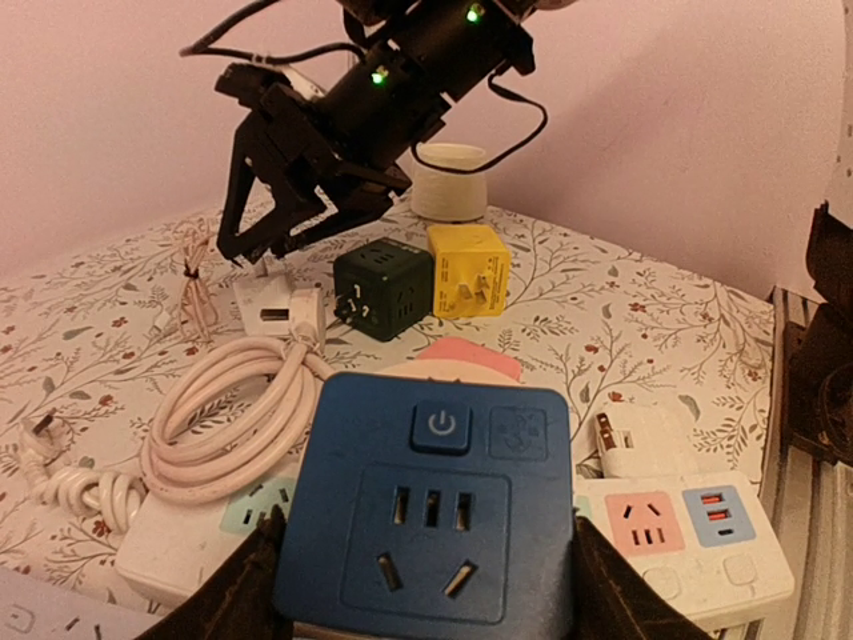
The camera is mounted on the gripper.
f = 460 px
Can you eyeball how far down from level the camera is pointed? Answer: about 32°
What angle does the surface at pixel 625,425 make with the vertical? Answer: about 89°
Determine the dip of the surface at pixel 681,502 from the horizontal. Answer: about 1°
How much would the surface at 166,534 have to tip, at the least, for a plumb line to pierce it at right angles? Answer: about 1°
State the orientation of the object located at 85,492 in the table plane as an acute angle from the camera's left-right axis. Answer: about 18°
